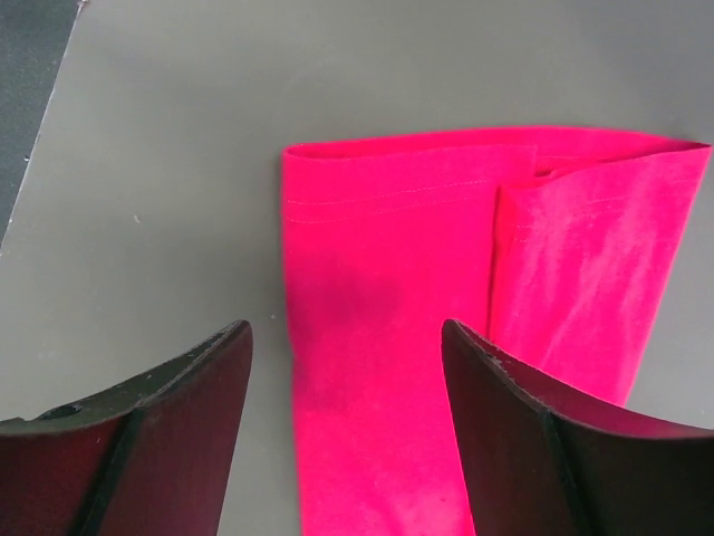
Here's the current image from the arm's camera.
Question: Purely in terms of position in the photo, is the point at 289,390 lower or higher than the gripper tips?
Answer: Lower.

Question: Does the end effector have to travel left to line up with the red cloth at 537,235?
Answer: No.

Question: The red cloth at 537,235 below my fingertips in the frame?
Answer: No.

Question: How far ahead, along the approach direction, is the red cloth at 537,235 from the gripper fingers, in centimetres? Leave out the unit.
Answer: 5.3

